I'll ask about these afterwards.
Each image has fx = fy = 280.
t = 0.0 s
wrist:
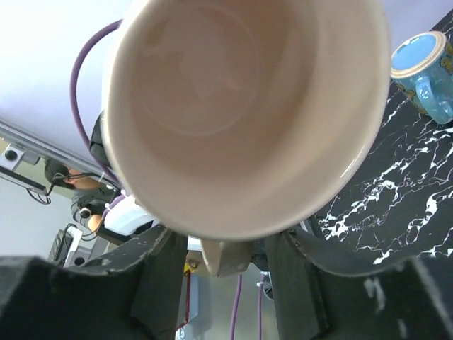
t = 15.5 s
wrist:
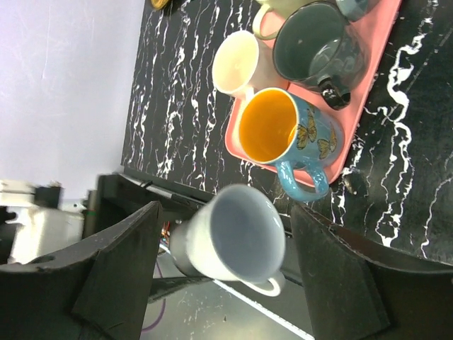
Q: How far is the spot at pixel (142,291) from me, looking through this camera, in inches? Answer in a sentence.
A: The camera is separated from the spot at pixel (142,291) by 4.6 in.
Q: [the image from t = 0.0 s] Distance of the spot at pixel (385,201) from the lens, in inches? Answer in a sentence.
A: The camera is separated from the spot at pixel (385,201) by 18.6 in.
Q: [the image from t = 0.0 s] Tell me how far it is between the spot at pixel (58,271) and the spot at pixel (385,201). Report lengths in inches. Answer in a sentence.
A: The distance separating the spot at pixel (58,271) and the spot at pixel (385,201) is roughly 20.1 in.
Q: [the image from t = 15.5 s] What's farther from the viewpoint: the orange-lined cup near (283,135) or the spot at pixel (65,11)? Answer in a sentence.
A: Of the orange-lined cup near (283,135) and the spot at pixel (65,11), the one with the larger depth is the spot at pixel (65,11).
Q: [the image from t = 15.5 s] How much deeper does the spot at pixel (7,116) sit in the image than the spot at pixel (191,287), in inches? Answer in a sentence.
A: Depth-wise, the spot at pixel (7,116) exceeds the spot at pixel (191,287) by 4.3 in.
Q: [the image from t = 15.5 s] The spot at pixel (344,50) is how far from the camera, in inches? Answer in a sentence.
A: Measured from the camera, the spot at pixel (344,50) is 11.5 in away.
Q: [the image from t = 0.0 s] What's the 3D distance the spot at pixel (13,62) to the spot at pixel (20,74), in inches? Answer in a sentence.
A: The spot at pixel (13,62) and the spot at pixel (20,74) sit about 1.0 in from each other.
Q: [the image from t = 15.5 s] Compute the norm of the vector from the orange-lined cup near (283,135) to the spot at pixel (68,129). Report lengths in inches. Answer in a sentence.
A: The orange-lined cup near (283,135) and the spot at pixel (68,129) sit about 24.9 in from each other.
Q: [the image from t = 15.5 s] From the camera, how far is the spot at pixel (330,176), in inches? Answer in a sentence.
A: Looking through the camera, the spot at pixel (330,176) is about 14.3 in away.
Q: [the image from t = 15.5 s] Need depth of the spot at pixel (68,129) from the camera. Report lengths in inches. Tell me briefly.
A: The spot at pixel (68,129) sits 29.5 in from the camera.
